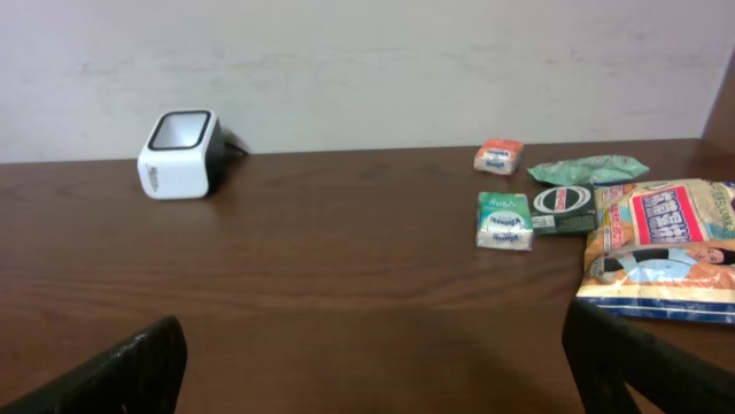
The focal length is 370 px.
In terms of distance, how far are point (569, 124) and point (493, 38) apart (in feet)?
0.64

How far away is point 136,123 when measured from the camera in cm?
59.4

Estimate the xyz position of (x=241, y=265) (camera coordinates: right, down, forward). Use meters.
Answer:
(-0.124, 0.060, 0.377)

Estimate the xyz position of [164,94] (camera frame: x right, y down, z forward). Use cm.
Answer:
(-30.7, -17.0, 57.1)

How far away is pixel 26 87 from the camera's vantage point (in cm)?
56.6

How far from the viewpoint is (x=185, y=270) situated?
0.37m

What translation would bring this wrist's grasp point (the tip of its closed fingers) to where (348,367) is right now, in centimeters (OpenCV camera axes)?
(-1.1, 8.4, 17.8)

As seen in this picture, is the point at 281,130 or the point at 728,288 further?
the point at 281,130

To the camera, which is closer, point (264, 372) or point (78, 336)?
point (264, 372)

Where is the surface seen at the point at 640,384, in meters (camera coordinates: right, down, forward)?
(0.051, 0.033, 0.069)

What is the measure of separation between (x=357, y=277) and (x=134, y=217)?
30.5 cm

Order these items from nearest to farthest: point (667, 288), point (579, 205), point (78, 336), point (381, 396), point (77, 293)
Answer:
1. point (381, 396)
2. point (667, 288)
3. point (78, 336)
4. point (77, 293)
5. point (579, 205)

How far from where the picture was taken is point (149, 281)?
0.36 metres

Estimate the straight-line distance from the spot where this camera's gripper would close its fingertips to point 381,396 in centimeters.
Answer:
18.4

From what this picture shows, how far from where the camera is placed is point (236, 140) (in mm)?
609

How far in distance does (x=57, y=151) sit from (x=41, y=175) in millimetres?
58

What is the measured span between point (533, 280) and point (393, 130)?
339mm

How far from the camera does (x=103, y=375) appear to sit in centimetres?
6.8

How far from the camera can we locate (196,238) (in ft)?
1.38

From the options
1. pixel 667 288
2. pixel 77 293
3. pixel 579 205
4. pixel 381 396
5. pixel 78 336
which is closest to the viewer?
pixel 381 396

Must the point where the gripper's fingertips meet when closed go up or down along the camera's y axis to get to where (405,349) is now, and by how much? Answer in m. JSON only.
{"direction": "down", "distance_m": 0.075}

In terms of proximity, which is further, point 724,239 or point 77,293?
point 77,293

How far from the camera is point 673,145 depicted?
58.9cm

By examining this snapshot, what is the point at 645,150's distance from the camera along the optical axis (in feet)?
1.89

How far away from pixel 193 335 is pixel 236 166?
32.9cm

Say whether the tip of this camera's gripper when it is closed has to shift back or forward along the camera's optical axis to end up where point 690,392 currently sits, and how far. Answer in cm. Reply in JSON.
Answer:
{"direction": "back", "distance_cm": 3.6}

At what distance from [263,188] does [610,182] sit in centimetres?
45.6
